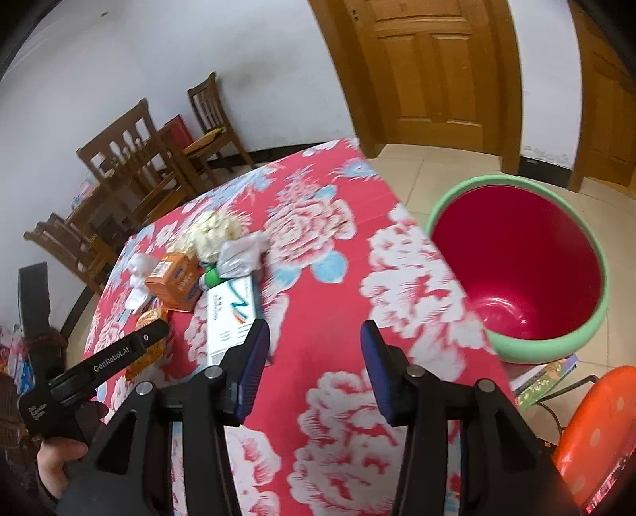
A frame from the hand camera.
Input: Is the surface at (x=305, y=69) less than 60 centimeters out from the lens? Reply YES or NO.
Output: NO
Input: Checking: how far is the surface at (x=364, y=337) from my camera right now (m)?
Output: ~0.109 meters
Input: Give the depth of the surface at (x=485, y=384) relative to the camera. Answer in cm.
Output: ~6.3 centimeters
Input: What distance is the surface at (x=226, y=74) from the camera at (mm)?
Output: ~1317 millimeters
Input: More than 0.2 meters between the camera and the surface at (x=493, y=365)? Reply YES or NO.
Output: NO
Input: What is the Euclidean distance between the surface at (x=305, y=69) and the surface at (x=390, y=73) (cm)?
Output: ~50.8 centimeters
